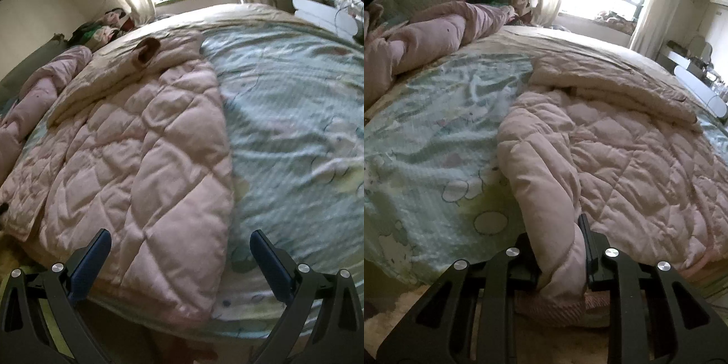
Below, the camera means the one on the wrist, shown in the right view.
Measured in 3D, the distance from the pale green patterned sheet at [416, 146] to the large pink quilted coat at [632, 156] is 319 mm.
The large pink quilted coat at [632, 156] is at a depth of 195 mm.
From the lens, the spot at [469, 238] is about 149 mm away.
The range from the camera to the pale green patterned sheet at [416, 146] is 215 mm.
A straight line from the spot at [513, 168] to the spot at [469, 238] would be 88 mm long.
Of the spot at [477, 227] and the spot at [612, 39], the one sitting further away is the spot at [612, 39].
Between the spot at [636, 126] and the spot at [513, 168], the object deeper in the scene is the spot at [636, 126].
Going straight from the spot at [612, 39] to the spot at [636, 126] covers 2824 mm.
